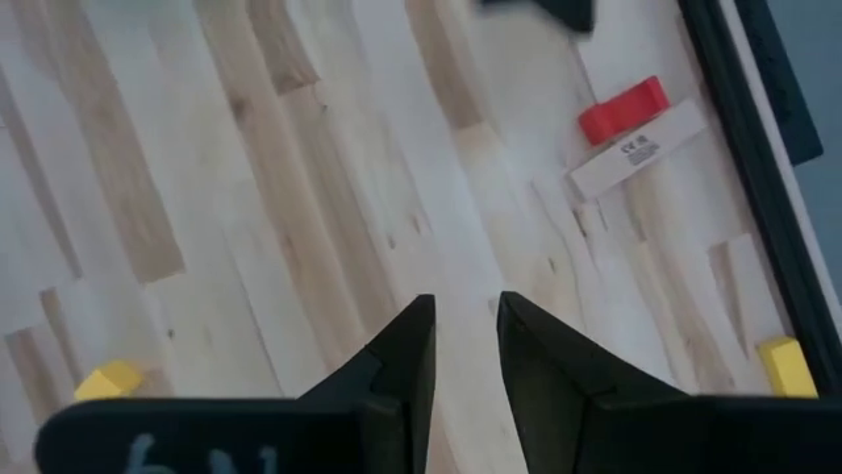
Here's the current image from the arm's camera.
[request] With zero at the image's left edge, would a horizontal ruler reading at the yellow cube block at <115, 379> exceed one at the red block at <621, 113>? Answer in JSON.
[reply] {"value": "no"}
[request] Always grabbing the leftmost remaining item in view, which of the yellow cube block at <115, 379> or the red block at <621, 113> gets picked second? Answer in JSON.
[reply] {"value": "the red block"}
